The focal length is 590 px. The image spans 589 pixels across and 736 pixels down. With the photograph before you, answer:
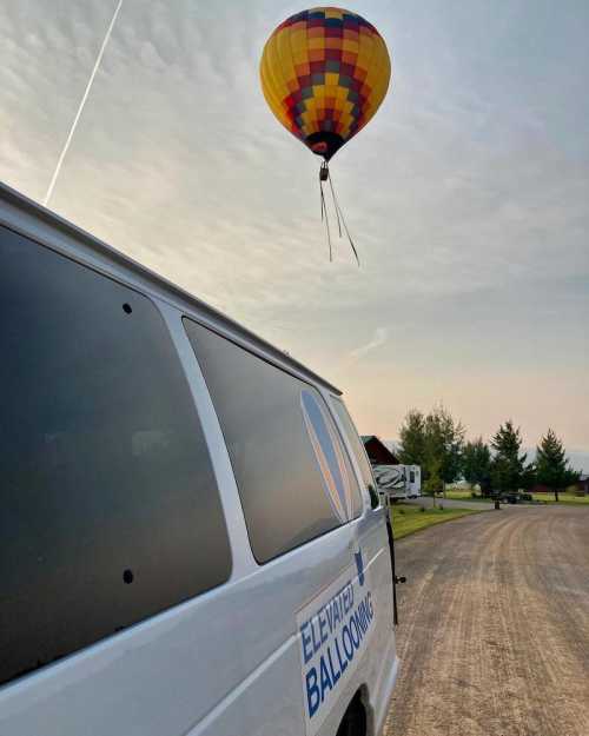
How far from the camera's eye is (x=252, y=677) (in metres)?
1.37

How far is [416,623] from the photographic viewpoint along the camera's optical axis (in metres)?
6.56

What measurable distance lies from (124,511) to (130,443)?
0.46 feet

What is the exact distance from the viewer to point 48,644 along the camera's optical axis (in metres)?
0.87

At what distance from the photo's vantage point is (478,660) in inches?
210

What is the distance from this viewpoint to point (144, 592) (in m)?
1.09

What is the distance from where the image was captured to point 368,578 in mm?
2941

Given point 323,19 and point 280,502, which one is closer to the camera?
point 280,502

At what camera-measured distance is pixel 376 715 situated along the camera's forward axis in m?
2.79

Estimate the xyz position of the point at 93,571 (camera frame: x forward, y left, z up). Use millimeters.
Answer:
(987, 335, -340)

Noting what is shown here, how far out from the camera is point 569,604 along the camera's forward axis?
25.0ft

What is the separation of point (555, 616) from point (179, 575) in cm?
715

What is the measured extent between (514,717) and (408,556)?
8.30 meters

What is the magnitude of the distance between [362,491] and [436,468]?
4166 cm

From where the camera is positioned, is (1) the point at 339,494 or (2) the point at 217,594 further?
(1) the point at 339,494

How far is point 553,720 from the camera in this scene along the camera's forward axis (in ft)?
13.3

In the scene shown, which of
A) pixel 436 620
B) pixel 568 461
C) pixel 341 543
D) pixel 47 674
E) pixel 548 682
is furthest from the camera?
pixel 568 461

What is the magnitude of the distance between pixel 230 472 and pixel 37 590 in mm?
692

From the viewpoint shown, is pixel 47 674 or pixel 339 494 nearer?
pixel 47 674

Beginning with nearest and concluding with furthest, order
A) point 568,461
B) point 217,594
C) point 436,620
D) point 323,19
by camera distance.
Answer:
1. point 217,594
2. point 436,620
3. point 323,19
4. point 568,461

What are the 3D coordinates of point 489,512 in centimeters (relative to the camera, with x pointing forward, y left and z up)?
(3325, -1097, -815)

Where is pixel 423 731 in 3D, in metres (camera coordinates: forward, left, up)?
(3.83, -0.84, -2.36)

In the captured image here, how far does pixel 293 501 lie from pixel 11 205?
1330 millimetres
